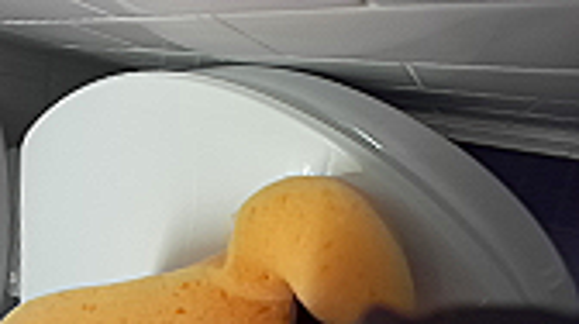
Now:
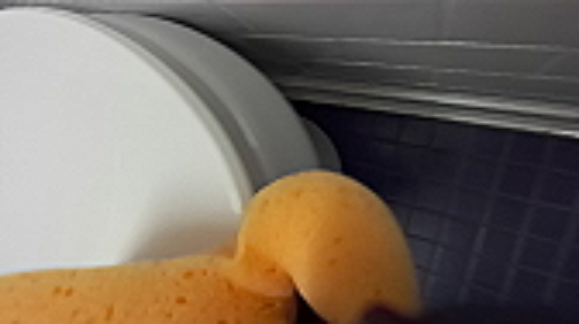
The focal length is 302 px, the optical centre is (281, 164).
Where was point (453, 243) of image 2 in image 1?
out of view
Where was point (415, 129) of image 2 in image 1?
[553, 174]
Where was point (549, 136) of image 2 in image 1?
out of view
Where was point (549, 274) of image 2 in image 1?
out of view
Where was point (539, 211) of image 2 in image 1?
out of view
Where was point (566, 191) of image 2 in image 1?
out of view
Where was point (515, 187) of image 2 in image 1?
out of view
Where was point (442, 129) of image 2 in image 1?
out of view
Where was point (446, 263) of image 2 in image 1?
out of view
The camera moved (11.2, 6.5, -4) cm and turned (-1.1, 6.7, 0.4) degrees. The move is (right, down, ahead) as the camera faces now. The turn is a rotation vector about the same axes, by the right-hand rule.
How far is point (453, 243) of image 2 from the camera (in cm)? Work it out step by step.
Match in image 1: out of view, so can't triangulate
Depth ≈ 50.4 cm
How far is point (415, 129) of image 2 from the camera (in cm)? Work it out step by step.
Match in image 1: (553, 174)
Lens distortion: small
With the camera's turn undone = (553, 174) rotated by (1.1, -6.7, -0.4) degrees = (495, 166)
Shift in x = 495 - 415 = 80 px
Pixels from centre = 495 - 281 = 214 px
Depth = (focal length · move right - pixels from centre · move ahead) / shift = (302 · 11.2 - 214 · (-4)) / 80 = (3382.4 - (-856)) / 80 = 4238.4 / 80 = 53.0 cm
